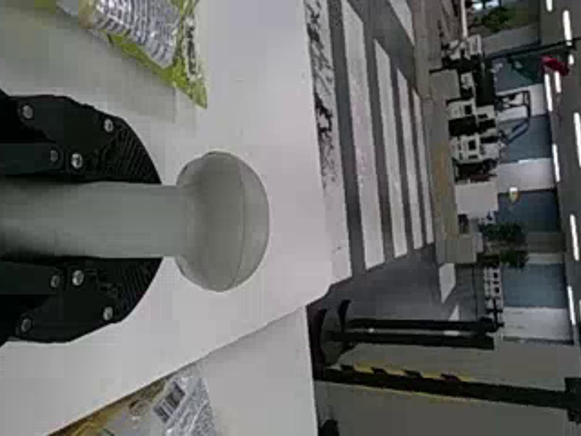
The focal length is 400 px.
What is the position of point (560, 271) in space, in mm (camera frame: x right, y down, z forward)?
(8541, 1702, 12643)

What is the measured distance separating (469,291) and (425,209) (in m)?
5.897

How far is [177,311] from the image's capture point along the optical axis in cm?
33.6

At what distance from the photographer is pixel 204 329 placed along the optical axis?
0.363 m

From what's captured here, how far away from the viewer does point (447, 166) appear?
7.150 metres

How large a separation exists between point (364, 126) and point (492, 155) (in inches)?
263.13

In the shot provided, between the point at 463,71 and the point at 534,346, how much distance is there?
7.102m

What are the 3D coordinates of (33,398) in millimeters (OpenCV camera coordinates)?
(-153, 108, 229)

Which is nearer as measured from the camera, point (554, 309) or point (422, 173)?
point (422, 173)

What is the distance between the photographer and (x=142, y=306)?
304mm

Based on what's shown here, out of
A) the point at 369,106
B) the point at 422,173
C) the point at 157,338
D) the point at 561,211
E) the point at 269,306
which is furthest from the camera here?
the point at 561,211

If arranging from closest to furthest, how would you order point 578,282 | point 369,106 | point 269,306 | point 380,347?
point 269,306 → point 380,347 → point 369,106 → point 578,282

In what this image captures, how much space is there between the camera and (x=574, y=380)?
1219 millimetres

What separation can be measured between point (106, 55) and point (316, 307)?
212.8 cm

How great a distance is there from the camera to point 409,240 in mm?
4602

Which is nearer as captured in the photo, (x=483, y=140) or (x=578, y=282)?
(x=483, y=140)

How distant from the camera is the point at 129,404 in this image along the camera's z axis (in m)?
0.296

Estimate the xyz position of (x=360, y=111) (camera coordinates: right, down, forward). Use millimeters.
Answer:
(595, -908, 3382)

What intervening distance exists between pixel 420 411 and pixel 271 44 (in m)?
2.144

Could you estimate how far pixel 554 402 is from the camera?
1.149m

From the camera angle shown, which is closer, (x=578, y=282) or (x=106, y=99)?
(x=106, y=99)

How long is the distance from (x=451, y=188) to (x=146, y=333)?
7578 mm

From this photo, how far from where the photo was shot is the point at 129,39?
0.857 feet
